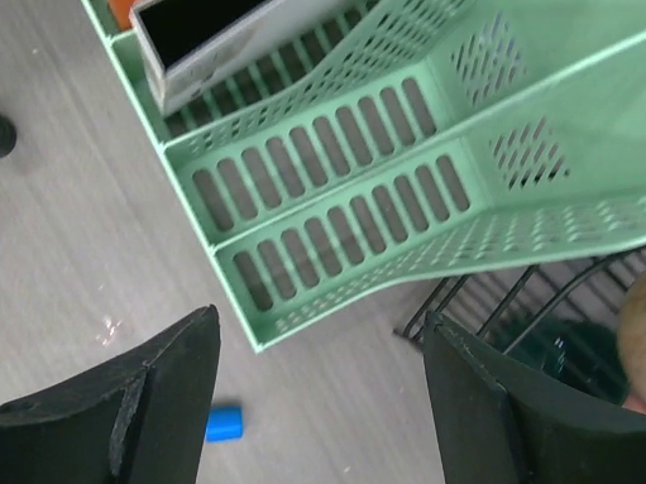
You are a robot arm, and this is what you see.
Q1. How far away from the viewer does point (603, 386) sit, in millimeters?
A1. 423 millimeters.

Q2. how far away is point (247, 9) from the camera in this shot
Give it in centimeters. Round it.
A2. 16 centimeters.

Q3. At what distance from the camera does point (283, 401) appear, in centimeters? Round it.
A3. 45 centimeters.

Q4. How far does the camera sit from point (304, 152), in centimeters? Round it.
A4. 45 centimeters.

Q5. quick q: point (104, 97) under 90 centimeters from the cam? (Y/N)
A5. Y.

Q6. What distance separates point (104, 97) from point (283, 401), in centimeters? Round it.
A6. 31 centimeters.

